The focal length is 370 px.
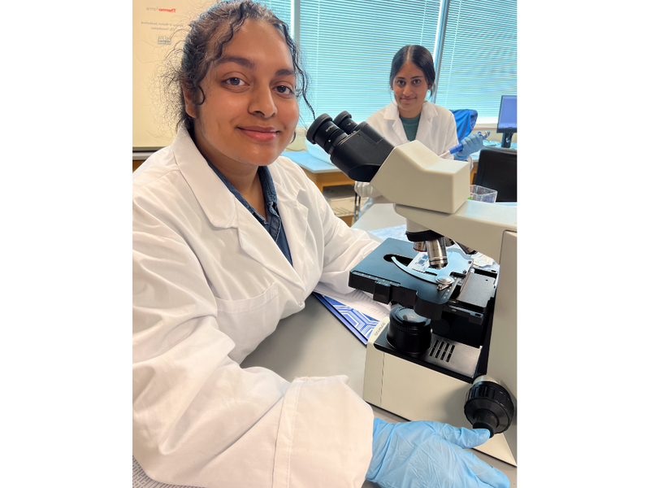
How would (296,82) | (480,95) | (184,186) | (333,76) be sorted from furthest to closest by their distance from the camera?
1. (480,95)
2. (333,76)
3. (296,82)
4. (184,186)

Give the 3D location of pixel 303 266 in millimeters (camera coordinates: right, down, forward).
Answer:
(-65, 67, 1110)

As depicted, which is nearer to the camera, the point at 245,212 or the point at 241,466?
the point at 241,466

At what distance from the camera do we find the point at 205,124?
949mm

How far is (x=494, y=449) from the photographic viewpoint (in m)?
0.70

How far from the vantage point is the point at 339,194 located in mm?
3447

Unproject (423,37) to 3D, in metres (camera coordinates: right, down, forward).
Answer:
(1.20, -2.49, 4.47)

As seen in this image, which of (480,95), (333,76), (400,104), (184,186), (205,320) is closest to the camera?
(205,320)

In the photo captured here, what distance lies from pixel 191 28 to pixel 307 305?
2.75 ft

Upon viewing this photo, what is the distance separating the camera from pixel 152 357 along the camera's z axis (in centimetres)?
67

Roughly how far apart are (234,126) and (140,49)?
2.47 m

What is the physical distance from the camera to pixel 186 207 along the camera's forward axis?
2.91ft

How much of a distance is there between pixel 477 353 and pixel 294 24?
3.85 meters

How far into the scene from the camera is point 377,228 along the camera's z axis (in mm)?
1824

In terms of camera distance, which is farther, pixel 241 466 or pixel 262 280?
pixel 262 280

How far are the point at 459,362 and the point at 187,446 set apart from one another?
53cm

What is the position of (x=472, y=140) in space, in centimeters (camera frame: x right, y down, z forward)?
(100, -70, 250)

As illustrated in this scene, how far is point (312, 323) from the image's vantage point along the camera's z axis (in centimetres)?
108

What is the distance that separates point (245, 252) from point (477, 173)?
191cm

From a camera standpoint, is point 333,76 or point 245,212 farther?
point 333,76

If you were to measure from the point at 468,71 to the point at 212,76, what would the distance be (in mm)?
4902

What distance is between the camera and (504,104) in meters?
3.86

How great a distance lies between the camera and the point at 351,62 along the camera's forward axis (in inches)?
159
